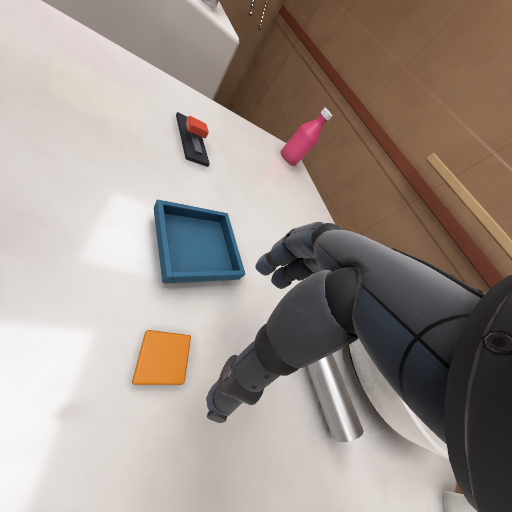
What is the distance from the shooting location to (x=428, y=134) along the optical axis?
35.88 inches

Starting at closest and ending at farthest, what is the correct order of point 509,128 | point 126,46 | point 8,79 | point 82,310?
point 82,310, point 8,79, point 126,46, point 509,128

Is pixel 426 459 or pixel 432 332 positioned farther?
pixel 426 459

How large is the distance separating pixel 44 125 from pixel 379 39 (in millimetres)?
1561

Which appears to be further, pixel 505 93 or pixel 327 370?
pixel 505 93

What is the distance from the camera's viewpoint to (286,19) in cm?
158.2

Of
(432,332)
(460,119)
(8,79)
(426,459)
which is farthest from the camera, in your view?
(460,119)

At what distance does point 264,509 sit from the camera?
0.209 metres

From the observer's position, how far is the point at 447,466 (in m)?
0.423

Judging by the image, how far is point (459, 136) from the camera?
83.6cm

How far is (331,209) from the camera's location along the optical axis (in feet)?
4.115

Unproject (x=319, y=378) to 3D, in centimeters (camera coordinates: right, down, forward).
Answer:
(9.3, 17.9, 30.1)

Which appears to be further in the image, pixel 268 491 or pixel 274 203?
pixel 274 203

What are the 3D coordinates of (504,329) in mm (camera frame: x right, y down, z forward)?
(40, 12, 33)

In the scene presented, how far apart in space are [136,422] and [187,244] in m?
0.200

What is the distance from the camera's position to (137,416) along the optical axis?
7.36 inches

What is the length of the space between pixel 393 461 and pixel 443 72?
54.02 inches

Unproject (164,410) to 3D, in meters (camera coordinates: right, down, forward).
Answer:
(-0.089, 0.150, 0.200)

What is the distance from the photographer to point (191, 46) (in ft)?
2.404

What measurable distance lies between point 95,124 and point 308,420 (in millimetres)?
535

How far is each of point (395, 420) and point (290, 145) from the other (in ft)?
2.368

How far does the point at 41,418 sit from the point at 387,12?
72.35 inches

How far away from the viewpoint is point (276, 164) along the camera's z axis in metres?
0.653
